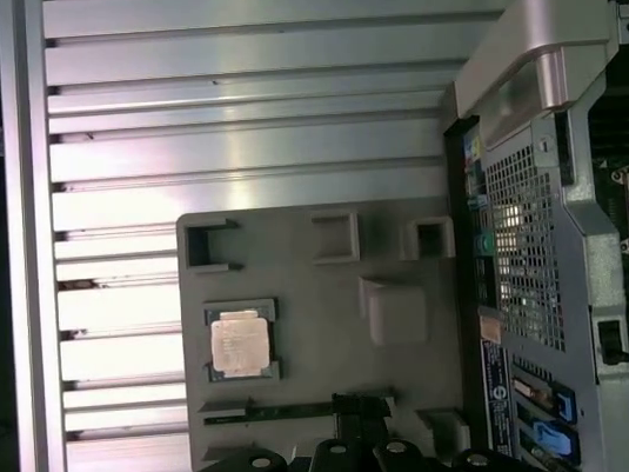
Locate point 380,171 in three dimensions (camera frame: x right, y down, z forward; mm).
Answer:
(54, -52, 377)

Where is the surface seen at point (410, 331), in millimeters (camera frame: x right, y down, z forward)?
(48, 47, 227)

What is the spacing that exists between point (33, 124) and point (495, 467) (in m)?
0.412

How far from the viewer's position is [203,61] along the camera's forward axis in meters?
0.382

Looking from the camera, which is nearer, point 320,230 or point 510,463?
point 510,463

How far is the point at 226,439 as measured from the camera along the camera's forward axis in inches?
14.26

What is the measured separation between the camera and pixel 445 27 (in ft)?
1.244

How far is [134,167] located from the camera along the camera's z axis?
0.380 m

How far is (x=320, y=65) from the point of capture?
381mm

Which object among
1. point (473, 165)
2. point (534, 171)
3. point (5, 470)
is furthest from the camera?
point (5, 470)

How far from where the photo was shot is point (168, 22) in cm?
38.4

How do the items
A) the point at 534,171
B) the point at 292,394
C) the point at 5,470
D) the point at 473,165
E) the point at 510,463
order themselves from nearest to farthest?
the point at 510,463, the point at 534,171, the point at 473,165, the point at 292,394, the point at 5,470

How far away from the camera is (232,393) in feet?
1.192

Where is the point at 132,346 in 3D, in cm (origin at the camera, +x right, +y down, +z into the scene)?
(-14.5, 8.8, 37.4)

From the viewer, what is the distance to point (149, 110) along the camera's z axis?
1.251 ft

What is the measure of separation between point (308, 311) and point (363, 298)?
0.045 meters

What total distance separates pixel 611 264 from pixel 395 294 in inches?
3.90

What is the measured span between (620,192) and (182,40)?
0.371m

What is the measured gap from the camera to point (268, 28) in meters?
0.384

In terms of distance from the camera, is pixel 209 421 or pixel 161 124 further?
pixel 161 124

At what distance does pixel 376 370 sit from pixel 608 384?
0.187 m

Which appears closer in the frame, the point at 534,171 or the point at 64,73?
the point at 534,171

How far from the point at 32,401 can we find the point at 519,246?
381mm
